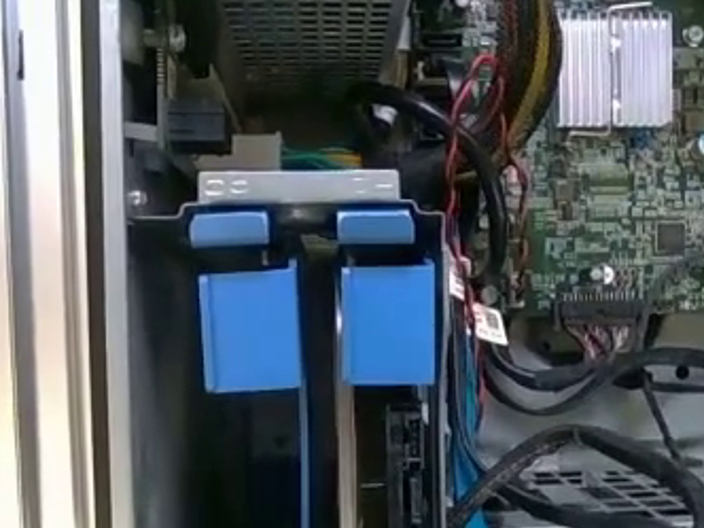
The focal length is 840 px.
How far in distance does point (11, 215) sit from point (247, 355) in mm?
191

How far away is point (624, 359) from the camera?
31.7 centimetres

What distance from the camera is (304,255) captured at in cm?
19.8

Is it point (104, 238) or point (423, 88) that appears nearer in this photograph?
point (104, 238)

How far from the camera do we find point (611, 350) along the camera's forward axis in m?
0.319

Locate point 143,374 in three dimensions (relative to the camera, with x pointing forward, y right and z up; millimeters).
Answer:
(187, -47, -25)

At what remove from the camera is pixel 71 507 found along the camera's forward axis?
326 millimetres

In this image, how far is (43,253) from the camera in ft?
1.093

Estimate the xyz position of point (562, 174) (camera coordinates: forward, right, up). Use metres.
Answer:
(0.327, 0.081, 0.034)

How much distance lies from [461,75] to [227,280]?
14.4 cm

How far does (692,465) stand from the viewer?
1.078ft

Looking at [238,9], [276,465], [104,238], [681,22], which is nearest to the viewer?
[104,238]

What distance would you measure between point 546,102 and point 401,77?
7.4cm

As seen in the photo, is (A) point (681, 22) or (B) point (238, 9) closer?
(B) point (238, 9)

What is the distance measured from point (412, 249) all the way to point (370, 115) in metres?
0.116

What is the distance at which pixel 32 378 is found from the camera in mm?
329

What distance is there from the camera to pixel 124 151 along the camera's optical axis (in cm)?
18.1

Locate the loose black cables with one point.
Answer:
(637, 465)
